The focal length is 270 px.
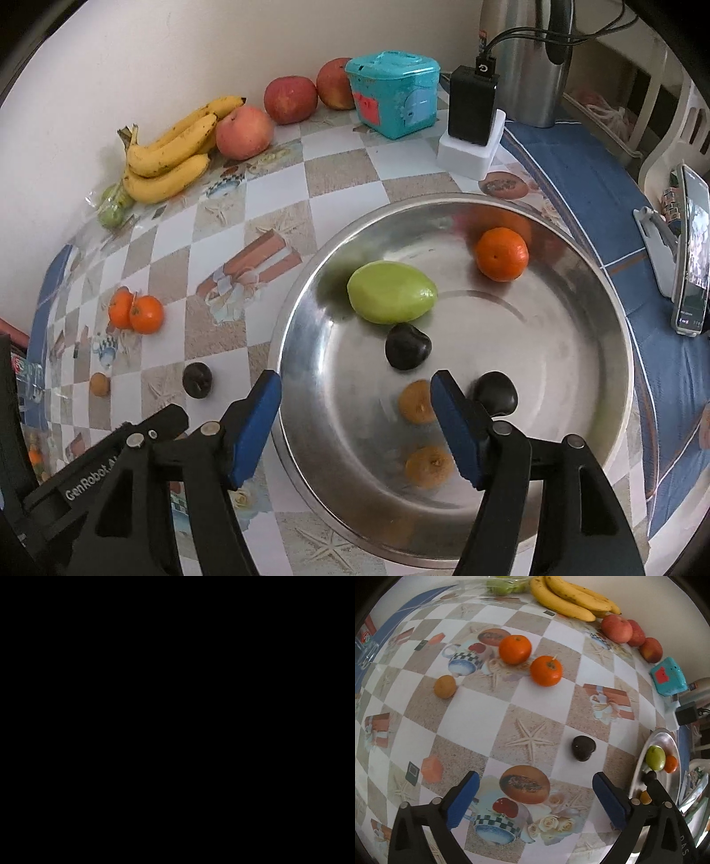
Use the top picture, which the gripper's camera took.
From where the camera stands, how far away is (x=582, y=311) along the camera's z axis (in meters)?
0.14

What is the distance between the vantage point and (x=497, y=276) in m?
0.16

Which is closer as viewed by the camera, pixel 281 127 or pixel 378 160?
pixel 378 160

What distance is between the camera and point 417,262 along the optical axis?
0.618ft

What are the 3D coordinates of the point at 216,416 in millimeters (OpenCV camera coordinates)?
(-103, 84, 174)

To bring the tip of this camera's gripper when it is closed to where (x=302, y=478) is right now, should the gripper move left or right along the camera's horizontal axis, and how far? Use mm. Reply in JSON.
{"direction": "left", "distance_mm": 28}

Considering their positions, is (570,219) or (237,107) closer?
(570,219)

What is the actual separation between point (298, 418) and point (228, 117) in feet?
1.09

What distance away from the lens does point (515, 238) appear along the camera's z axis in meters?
0.15

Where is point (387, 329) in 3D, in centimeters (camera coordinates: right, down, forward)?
(2.2, 1.6, 17.8)

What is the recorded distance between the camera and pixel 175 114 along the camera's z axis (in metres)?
0.29

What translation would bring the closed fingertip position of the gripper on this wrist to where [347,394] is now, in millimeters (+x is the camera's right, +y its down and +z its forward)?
(-5, 20, 37)

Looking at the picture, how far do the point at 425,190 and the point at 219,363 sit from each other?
22.4cm

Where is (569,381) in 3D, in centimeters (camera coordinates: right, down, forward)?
(14.8, 5.2, 13.7)

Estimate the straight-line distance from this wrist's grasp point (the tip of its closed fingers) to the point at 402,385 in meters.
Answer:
0.05

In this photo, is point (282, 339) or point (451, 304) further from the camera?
point (451, 304)

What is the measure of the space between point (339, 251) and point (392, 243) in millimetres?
39

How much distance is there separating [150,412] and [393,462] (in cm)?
21.3

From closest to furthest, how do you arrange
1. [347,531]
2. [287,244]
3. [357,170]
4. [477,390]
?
[347,531] → [477,390] → [287,244] → [357,170]

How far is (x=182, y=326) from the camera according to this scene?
20.9 centimetres

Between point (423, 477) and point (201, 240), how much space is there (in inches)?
10.88

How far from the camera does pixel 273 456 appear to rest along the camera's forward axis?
15.7cm

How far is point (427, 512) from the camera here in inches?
4.91

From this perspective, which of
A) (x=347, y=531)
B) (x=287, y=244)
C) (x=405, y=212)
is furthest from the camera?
(x=287, y=244)

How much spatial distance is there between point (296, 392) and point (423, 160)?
0.23 m

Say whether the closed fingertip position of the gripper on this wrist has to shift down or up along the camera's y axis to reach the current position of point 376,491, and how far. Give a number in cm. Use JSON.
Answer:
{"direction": "down", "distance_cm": 7.6}

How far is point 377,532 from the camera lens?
108 mm
